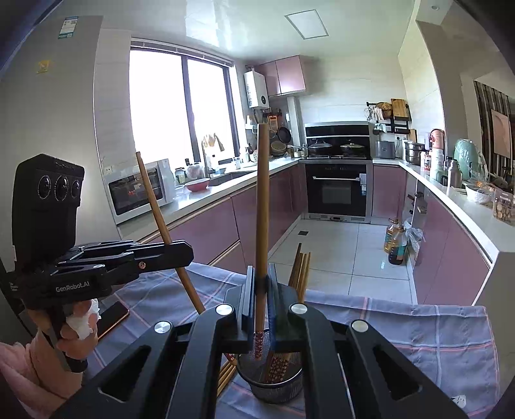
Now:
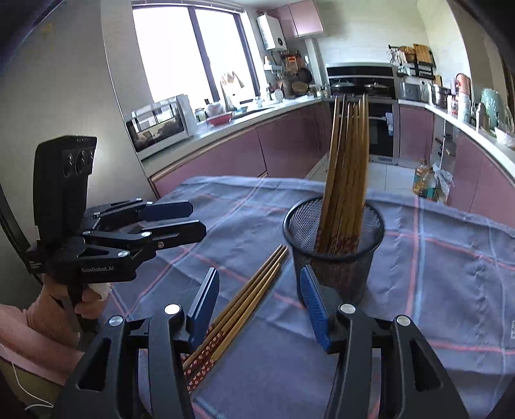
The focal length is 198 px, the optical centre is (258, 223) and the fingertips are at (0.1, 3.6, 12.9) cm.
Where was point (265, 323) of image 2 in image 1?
[227, 405]
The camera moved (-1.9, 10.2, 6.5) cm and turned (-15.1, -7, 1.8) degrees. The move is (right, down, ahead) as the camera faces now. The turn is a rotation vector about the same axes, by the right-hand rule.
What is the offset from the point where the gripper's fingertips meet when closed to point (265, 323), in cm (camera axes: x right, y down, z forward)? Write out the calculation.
Match in image 1: (227, 405)
Lens distortion: too large to triangulate
Depth ≈ 20.0 cm
Right of the camera ≈ 0.8 cm
Down from the camera ≈ 11.1 cm
Offset = (right, down, depth) - fingertips = (0.8, 11.1, 20.0) - (0.1, 3.6, 12.9) = (0.7, 7.5, 7.1) cm
Would closing now pinch that exact spot? no
